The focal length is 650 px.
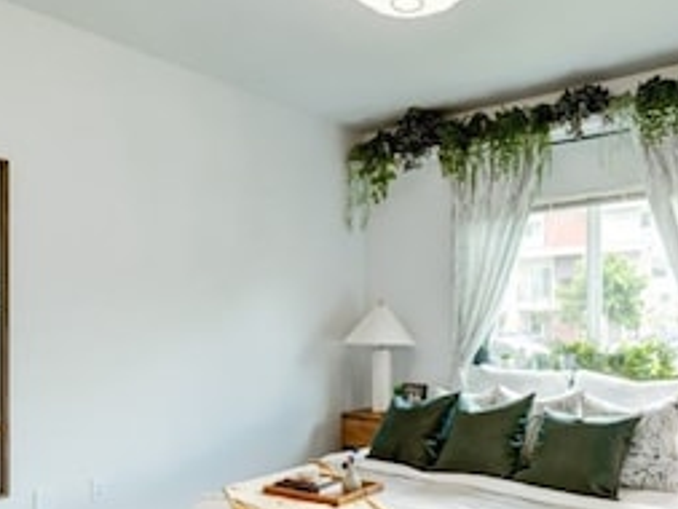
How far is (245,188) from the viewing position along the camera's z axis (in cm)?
420

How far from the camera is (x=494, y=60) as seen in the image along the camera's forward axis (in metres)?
3.54

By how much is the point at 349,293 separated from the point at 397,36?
6.57ft

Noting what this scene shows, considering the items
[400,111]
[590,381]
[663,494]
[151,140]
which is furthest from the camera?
[400,111]

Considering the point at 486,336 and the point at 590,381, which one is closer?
the point at 590,381

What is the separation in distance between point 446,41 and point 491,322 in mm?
1725

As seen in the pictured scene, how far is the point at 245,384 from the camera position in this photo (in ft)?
13.4

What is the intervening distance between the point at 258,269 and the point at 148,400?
1.05 metres

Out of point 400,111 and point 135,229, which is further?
point 400,111

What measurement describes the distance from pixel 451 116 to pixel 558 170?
0.84 meters

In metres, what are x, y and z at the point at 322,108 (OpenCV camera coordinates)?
(-0.05, -0.94, 4.51)

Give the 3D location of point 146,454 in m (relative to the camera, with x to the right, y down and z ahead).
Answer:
(-1.00, 1.10, 3.59)

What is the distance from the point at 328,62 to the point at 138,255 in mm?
1463

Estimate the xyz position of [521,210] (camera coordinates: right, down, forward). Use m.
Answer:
(1.18, -0.26, 4.01)

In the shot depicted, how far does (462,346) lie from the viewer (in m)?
4.18

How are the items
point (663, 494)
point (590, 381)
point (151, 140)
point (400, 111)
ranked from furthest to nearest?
point (400, 111)
point (151, 140)
point (590, 381)
point (663, 494)

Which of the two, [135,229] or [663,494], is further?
[135,229]

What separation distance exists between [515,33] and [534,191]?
109cm

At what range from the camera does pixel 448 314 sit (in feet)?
14.3

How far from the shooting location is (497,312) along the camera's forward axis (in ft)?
13.4

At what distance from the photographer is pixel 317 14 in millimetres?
3178

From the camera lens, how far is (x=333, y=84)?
4064 millimetres

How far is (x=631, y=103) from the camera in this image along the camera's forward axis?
343 centimetres
